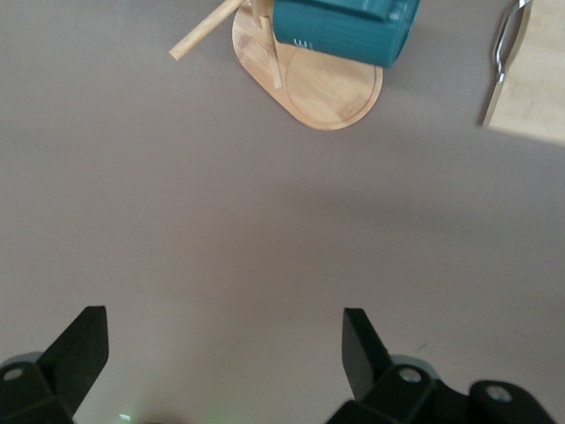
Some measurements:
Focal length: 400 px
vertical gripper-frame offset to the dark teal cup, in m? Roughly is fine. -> Around 0.17 meters up, I think.
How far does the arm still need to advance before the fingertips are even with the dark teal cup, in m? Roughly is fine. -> Approx. 0.12 meters.
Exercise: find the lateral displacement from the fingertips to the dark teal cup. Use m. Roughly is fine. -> It's 0.07 meters to the right.
